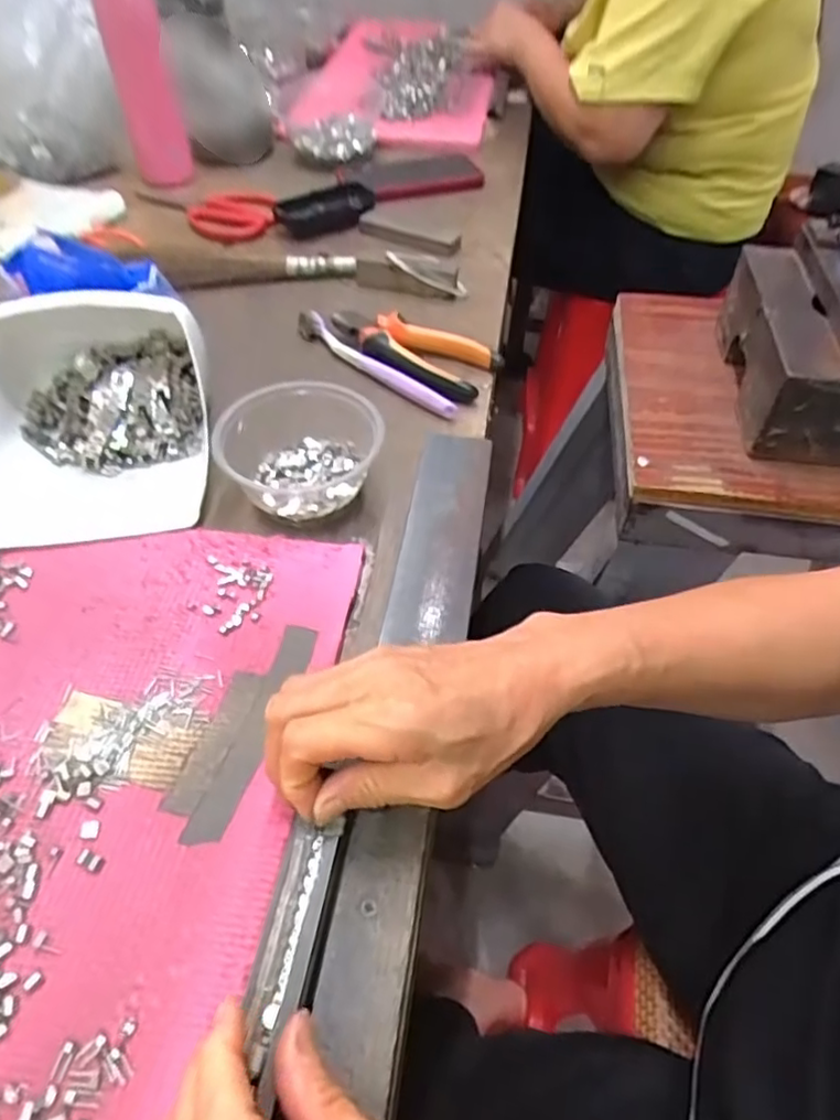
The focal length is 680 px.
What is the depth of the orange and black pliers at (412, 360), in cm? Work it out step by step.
Edge pixels: (331, 315), (478, 397)
True span across the line of sight ≈ 13.9 cm
Apparent span = √((478 − 331)² + (397 − 315)²) = 168 px
Distance = focal length × true span ÷ apparent span = 680 × 13.9 ÷ 168 = 56.3 cm
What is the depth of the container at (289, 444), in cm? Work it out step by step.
Edge pixels: (211, 445), (382, 445)
True span across the line of sight ≈ 11.6 cm
Apparent span = 382 − 211 = 171 px
Distance = focal length × true span ÷ apparent span = 680 × 11.6 ÷ 171 = 46.1 cm
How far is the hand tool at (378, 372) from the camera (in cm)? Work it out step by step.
Edge pixels: (298, 317), (451, 419)
True span across the line of sight ≈ 15.2 cm
Apparent span = √((451 − 298)² + (419 − 317)²) = 184 px
Distance = focal length × true span ÷ apparent span = 680 × 15.2 ÷ 184 = 56.2 cm
